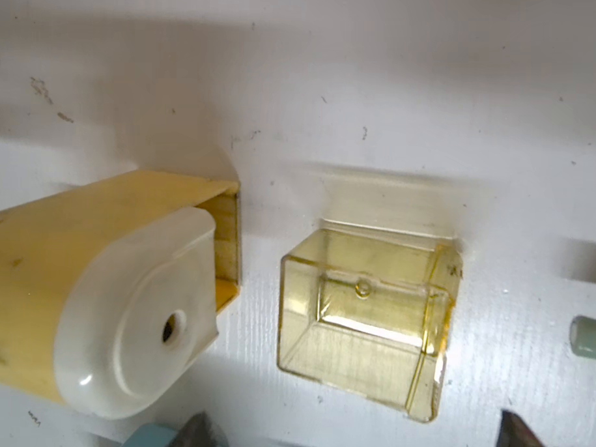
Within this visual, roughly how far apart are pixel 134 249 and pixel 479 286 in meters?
0.117

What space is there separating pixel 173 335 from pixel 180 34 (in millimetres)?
104

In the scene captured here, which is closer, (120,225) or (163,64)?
(120,225)

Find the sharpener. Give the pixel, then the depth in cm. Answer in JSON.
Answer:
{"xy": [58, 299], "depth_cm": 11.1}

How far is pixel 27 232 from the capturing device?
0.411 ft

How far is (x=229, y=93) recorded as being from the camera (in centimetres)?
16.9

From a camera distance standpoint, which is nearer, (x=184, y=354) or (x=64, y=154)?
(x=184, y=354)

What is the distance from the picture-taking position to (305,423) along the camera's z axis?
20.3cm

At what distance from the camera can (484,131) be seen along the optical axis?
141mm

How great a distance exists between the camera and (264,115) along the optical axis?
6.55 inches

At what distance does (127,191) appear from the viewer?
157mm

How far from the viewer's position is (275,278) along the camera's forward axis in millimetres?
186

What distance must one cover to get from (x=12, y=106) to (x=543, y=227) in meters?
0.224

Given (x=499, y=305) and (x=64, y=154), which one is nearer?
(x=499, y=305)

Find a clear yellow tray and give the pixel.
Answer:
(361,328)

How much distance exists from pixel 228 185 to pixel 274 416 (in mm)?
104

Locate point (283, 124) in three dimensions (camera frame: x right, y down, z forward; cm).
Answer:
(-0.4, -3.5, 16.5)

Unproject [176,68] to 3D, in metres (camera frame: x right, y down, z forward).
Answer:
(-0.046, -0.056, 0.173)

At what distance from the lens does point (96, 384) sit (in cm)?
11.2
